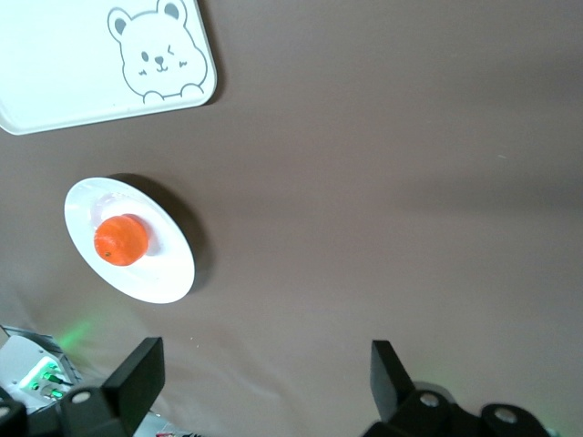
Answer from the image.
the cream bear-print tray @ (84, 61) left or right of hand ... left
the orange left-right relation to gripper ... left
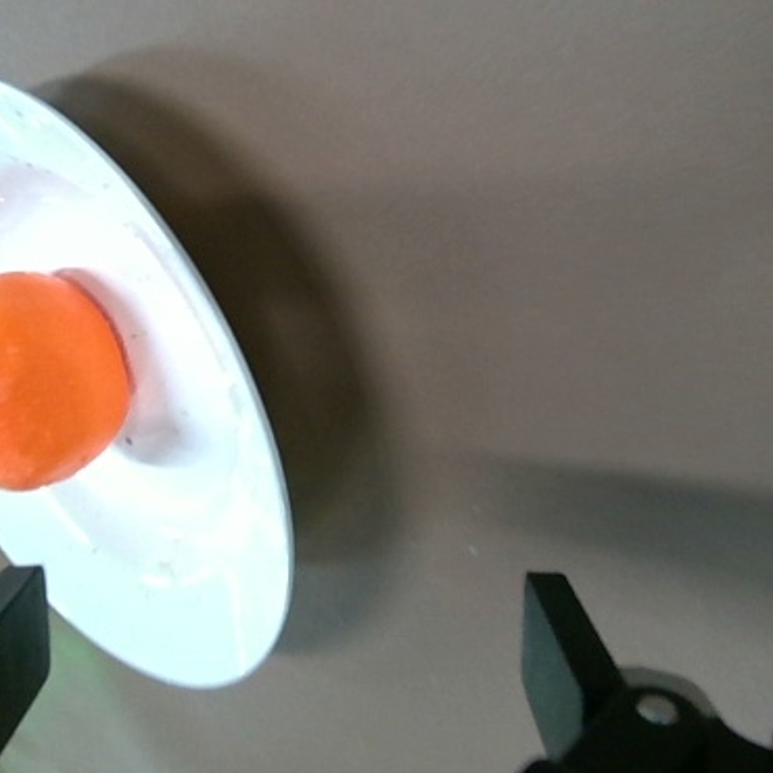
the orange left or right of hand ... left
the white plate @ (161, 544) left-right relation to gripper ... left
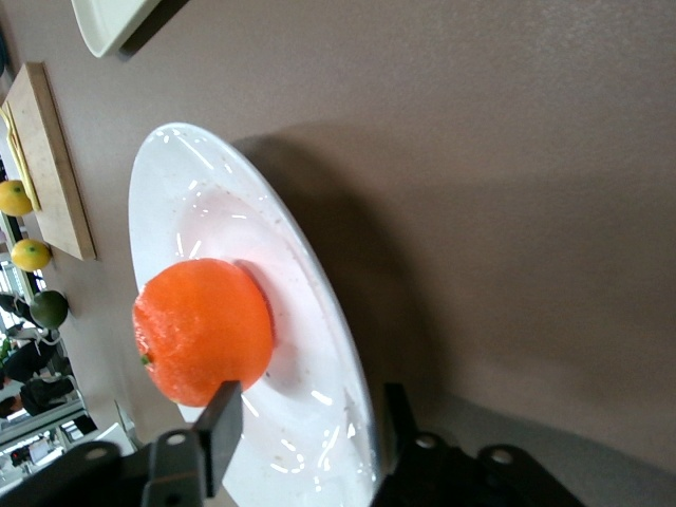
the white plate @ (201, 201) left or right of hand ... left
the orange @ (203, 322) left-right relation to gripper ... left
